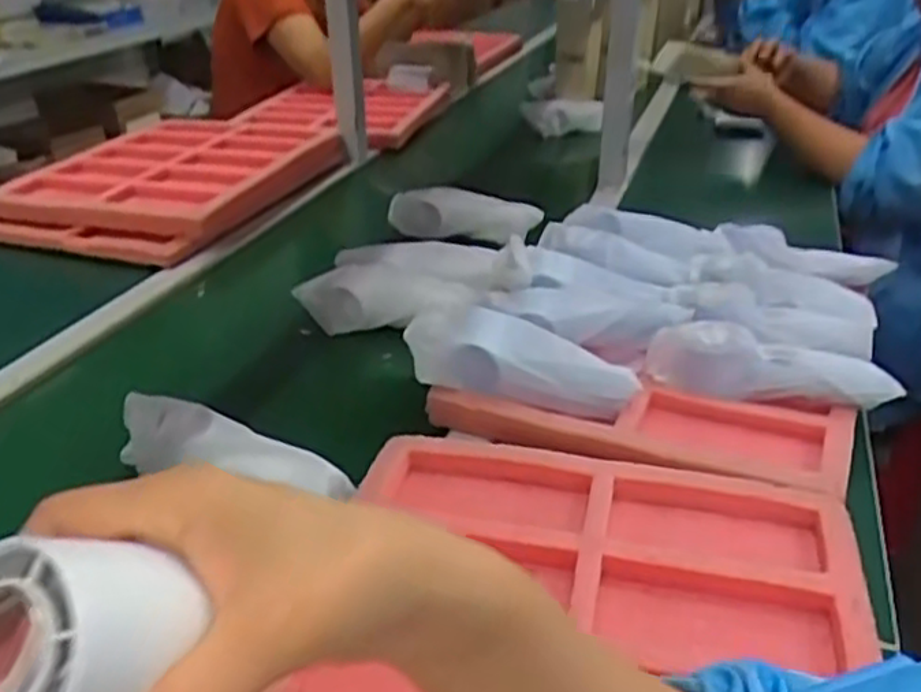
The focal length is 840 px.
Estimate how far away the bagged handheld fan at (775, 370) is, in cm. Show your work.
Endpoints: (647, 349), (903, 387)
Actual span ≈ 21.9 cm
Span in pixels = √((903 − 647)² + (387 − 349)²) = 259 px
Distance from the camera = focal length × actual span / span in pixels = 840 × 21.9 / 259 = 71.0 cm
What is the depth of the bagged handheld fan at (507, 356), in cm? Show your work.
Endpoints: (404, 337), (641, 386)
Actual span ≈ 20.5 cm
Span in pixels = √((641 − 404)² + (386 − 337)²) = 242 px
Distance from the camera = focal length × actual span / span in pixels = 840 × 20.5 / 242 = 71.2 cm
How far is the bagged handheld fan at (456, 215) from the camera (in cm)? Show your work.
Endpoints: (388, 209), (541, 221)
Actual span ≈ 20.7 cm
Span in pixels = √((541 − 388)² + (221 − 209)²) = 153 px
Distance from the camera = focal length × actual span / span in pixels = 840 × 20.7 / 153 = 113.6 cm
